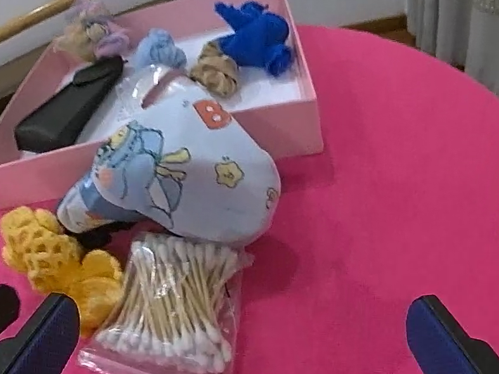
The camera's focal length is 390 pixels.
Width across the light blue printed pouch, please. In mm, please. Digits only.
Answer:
93
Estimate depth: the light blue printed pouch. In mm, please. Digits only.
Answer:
185
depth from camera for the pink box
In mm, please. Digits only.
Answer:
248
